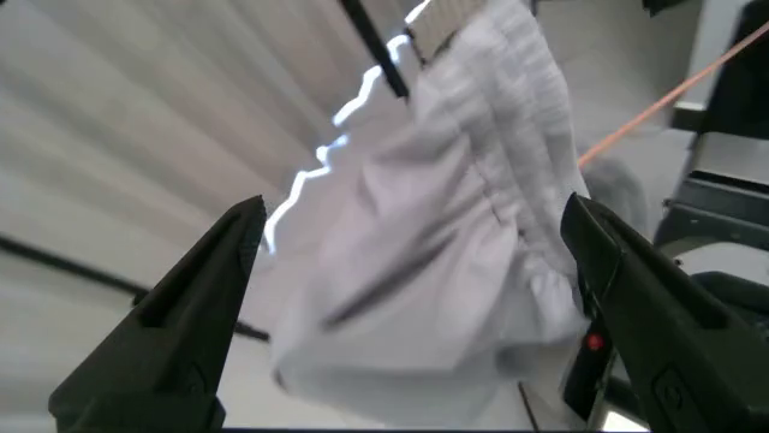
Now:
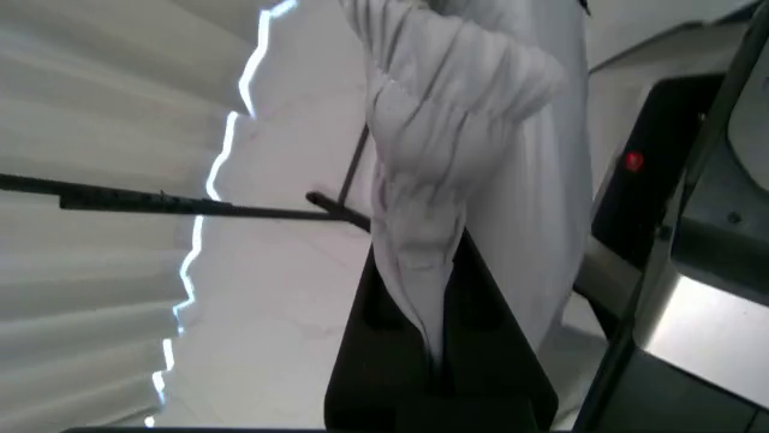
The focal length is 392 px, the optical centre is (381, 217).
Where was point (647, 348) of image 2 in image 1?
out of view
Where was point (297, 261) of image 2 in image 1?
[282, 397]
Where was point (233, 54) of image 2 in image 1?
[269, 200]
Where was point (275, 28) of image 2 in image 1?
[308, 186]
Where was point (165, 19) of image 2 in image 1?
[226, 167]
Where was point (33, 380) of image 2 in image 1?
out of view
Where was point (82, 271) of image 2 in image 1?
[66, 372]
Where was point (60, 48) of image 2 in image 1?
[141, 176]
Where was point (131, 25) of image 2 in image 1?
[199, 167]
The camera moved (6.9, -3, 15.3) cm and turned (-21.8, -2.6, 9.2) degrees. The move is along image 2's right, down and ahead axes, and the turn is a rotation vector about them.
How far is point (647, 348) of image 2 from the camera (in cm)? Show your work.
In image 1: out of view, so can't triangulate
Depth ≈ 22.0 cm
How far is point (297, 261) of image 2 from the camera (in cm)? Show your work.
In image 1: (282, 397)
Lens distortion: small
Corrected for the turn = (282, 397) rotated by (21.8, 2.6, -9.2) degrees = (325, 247)
Disparity in x = 325 − 297 = 28 px
Pixels from centre = 325 − 381 = -56 px
Depth = (focal length × move right − pixels from centre × move ahead) ÷ disparity = (392 × 6.9 − (-56) × 15.3) ÷ 28 = (2704.8 − (-856.8)) ÷ 28 = 3561.6 ÷ 28 = 127.2 cm
